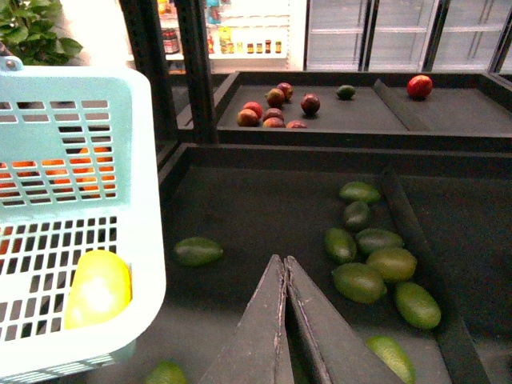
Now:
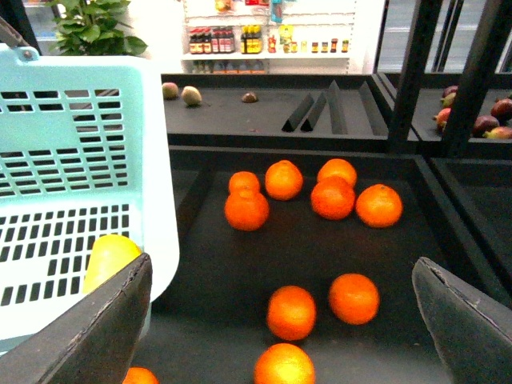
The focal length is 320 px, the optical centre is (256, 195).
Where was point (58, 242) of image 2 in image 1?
[41, 256]
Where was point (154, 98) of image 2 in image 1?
[143, 110]
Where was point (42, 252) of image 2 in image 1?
[25, 267]
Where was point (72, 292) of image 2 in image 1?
[55, 310]
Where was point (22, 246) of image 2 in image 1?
[4, 261]
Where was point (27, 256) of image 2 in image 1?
[8, 271]
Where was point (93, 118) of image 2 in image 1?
[80, 129]
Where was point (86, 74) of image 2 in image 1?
[73, 86]
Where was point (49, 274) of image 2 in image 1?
[31, 290]
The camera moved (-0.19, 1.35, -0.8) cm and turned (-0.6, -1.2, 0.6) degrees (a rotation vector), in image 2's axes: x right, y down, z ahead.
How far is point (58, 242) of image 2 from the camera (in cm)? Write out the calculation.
In image 1: (41, 256)
Lens distortion: small
Corrected for the turn = (41, 256) rotated by (0.6, 1.2, -0.6) degrees = (52, 254)
Shift in y = 254 - 242 = 12 px
Pixels from centre = 254 - 195 = 59 px
Depth = (focal length * move down - pixels from centre * move ahead) / shift = (320 * 1.35 - 59 * (-0.8)) / 12 = (432 - (-47.2)) / 12 = 479.2 / 12 = 39.9 cm
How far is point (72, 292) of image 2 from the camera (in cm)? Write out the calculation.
In image 1: (55, 310)
Lens distortion: small
Corrected for the turn = (55, 310) rotated by (0.6, 1.2, -0.6) degrees = (66, 307)
Shift in y = 307 - 292 = 15 px
Pixels from centre = 307 - 195 = 112 px
Depth = (focal length * move down - pixels from centre * move ahead) / shift = (320 * 1.35 - 112 * (-0.8)) / 15 = (432 - (-89.6)) / 15 = 521.6 / 15 = 34.8 cm
